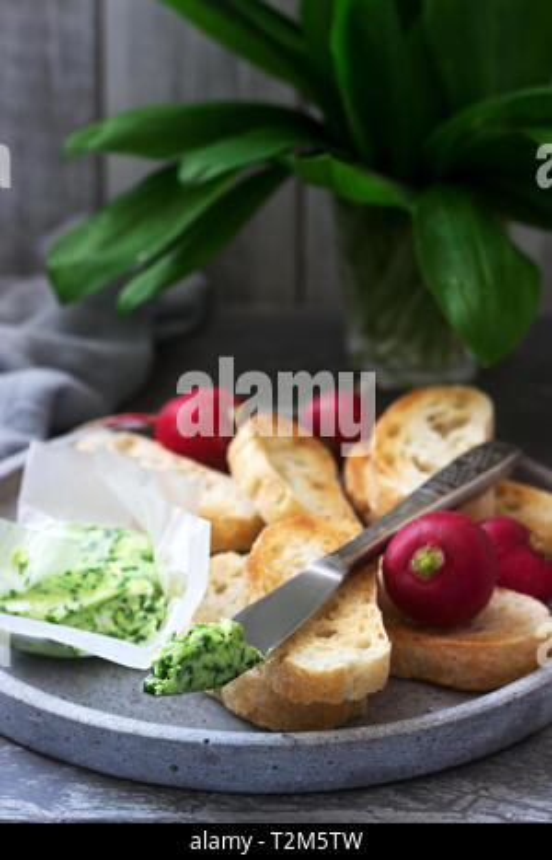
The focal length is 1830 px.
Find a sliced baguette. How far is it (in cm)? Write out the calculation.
Position in the image: (212, 496)
Edges: (91, 433), (258, 533)
Apparent size = √((258 - 91)² + (533 - 433)²) = 195 px
Real size ≈ 7.8 cm
Depth = focal length × real size / apparent size = 1830 × 7.8 / 195 = 73.2 cm
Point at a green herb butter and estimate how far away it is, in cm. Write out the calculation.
Position in the image: (201, 660)
Edges: (144, 682), (247, 643)
Apparent size = √((247 - 144)² + (682 - 643)²) = 110 px
Real size ≈ 3.6 cm
Depth = focal length × real size / apparent size = 1830 × 3.6 / 110 = 59.9 cm
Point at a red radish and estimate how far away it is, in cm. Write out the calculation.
Position in the image: (440, 569)
Edges: (433, 627), (448, 511)
Apparent size = √((448 - 433)² + (627 - 511)²) = 117 px
Real size ≈ 4.2 cm
Depth = focal length × real size / apparent size = 1830 × 4.2 / 117 = 65.7 cm
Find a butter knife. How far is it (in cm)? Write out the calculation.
Position in the image: (370, 544)
Edges: (245, 636), (517, 448)
Apparent size = √((517 - 245)² + (636 - 448)²) = 331 px
Real size ≈ 12.2 cm
Depth = focal length × real size / apparent size = 1830 × 12.2 / 331 = 67.5 cm
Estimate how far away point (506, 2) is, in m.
0.86
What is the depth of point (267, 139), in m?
0.89
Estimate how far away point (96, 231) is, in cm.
92.8
